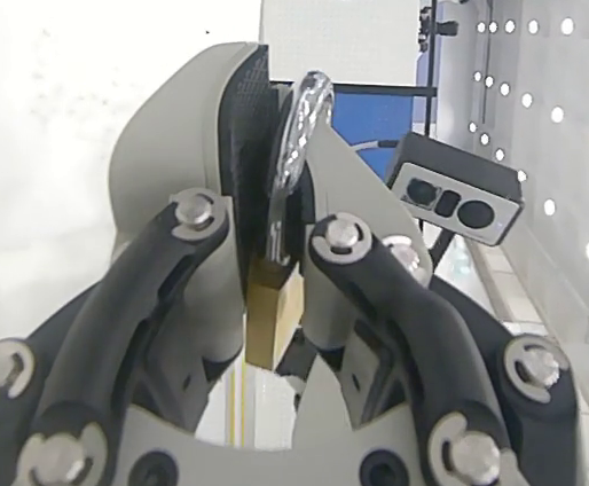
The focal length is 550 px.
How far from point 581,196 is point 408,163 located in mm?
7734

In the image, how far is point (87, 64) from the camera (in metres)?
0.29

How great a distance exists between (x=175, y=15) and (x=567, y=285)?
8.11 meters

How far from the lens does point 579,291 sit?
24.532 feet

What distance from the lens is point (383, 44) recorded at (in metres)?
2.97

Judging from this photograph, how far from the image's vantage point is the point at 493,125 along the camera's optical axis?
7.79 m

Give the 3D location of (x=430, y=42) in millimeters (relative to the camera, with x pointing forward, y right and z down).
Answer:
(2936, 771, -1100)

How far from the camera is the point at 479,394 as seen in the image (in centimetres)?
7.7

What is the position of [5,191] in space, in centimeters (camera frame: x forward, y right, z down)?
(24.8, -13.2, -2.2)

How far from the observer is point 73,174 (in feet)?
1.00

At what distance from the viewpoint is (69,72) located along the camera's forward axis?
0.28 meters

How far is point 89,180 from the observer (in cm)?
32.5

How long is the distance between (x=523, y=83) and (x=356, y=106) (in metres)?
5.49
